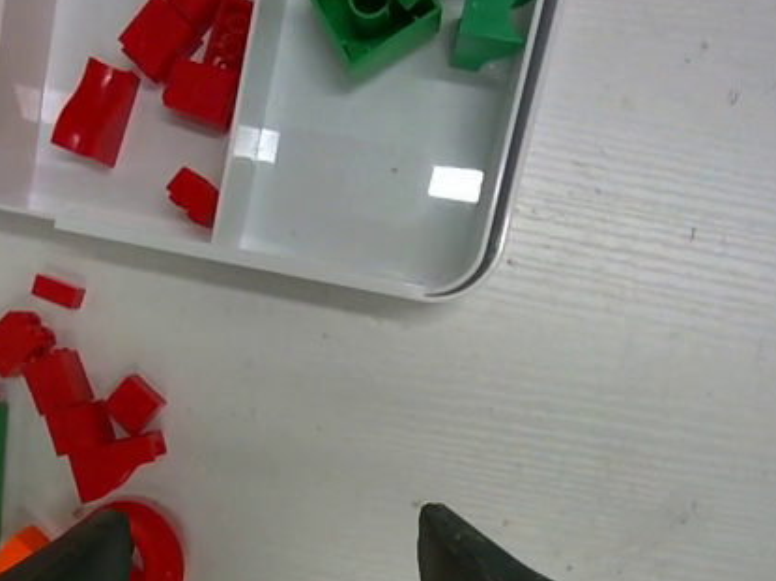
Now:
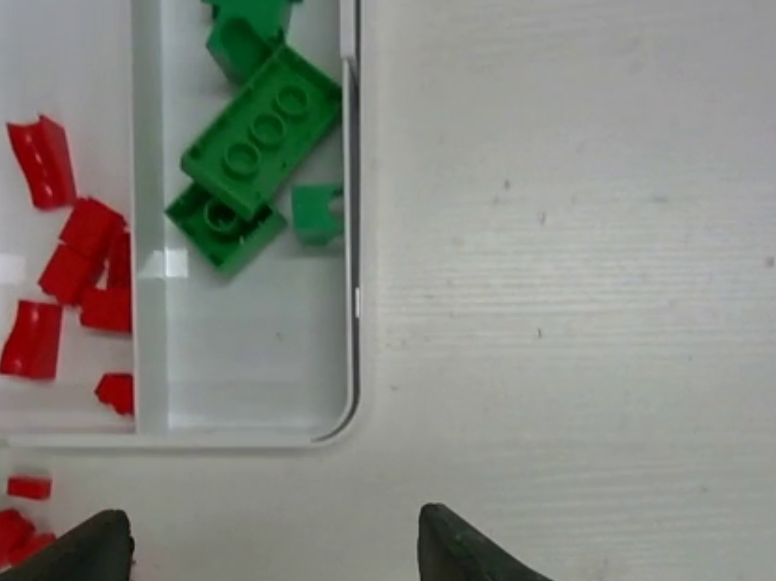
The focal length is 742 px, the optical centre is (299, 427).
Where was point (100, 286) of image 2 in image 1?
[195, 61]
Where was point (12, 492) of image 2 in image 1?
[37, 292]
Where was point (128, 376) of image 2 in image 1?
[212, 178]
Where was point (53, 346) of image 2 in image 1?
[120, 125]
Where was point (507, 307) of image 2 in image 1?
[664, 195]
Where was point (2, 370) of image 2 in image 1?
[55, 142]
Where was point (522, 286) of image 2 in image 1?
[688, 174]
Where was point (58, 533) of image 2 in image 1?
[83, 351]
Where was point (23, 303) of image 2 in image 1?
[94, 62]
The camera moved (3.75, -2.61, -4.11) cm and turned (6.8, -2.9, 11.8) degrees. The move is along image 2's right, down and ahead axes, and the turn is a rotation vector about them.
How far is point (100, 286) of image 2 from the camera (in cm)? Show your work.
In image 1: (195, 61)
Lens distortion: small
Without the rotation = (195, 61) rotated by (-6.8, 2.9, -11.8) degrees = (177, 190)
Disparity in y = 190 - 286 = -96 px
Pixels from centre = 190 - 427 = -237 px
Depth = (focal length · move down - pixels from centre · move ahead) / disparity = (742 · (-2.61) - (-237) · (-4.11)) / (-96) = (-1936.62 - 974.07) / (-96) = -2910.69 / (-96) = 30.3 cm
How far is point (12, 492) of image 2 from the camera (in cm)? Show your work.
In image 1: (37, 292)
Lens distortion: small
Without the rotation = (37, 292) rotated by (-6.8, 2.9, -11.8) degrees = (68, 433)
Disparity in y = 433 - 492 = -59 px
Pixels from centre = 433 - 427 = 6 px
Depth = (focal length · move down - pixels from centre · move ahead) / disparity = (742 · (-2.61) - 6 · (-4.11)) / (-59) = (-1936.62 - (-24.66)) / (-59) = -1911.96 / (-59) = 32.4 cm
